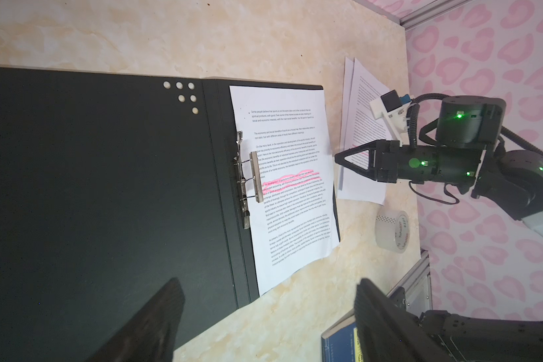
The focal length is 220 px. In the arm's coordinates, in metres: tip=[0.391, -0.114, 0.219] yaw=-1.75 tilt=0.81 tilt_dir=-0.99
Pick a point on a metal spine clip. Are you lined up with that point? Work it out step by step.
Metal spine clip: pixel (253, 160)
Going straight down, the gripper lands at: (158, 220)
Offset right in the picture ≈ 0.114 m
Offset up in the picture ≈ 0.070 m
Picture right, in the arm's axes = (cos(yaw), sin(yaw)) = (cos(-1.75), sin(-1.75)) = (-0.178, -0.984)
Picture up, in the arm's axes = (-sin(yaw), cos(yaw)) = (0.984, -0.178)
Move = offset right · picture right + offset up · picture up = 0.114 · (-0.178, -0.984) + 0.070 · (0.984, -0.178) = (0.049, -0.125) m
Target = tip + move = (0.391, -0.114) + (0.049, -0.125) = (0.440, -0.239) m
Length of the move = √(0.049² + (-0.125)²) = 0.134 m
Lined up (within 0.02 m)? 0.134 ≥ 0.02, so no
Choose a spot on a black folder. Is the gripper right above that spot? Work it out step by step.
Black folder: pixel (101, 199)
Going straight down, the gripper lands at: (158, 220)
Offset right in the picture ≈ -0.053 m
Offset up in the picture ≈ 0.026 m
Picture right, in the arm's axes = (cos(yaw), sin(yaw)) = (cos(-1.75), sin(-1.75)) = (-0.178, -0.984)
Picture up, in the arm's axes = (-sin(yaw), cos(yaw)) = (0.984, -0.178)
Move = offset right · picture right + offset up · picture up = -0.053 · (-0.178, -0.984) + 0.026 · (0.984, -0.178) = (0.035, 0.048) m
Target = tip + move = (0.391, -0.114) + (0.035, 0.048) = (0.426, -0.066) m
Length of the move = √(0.035² + 0.048²) = 0.059 m
Lined up (within 0.02 m)? 0.059 ≥ 0.02, so no
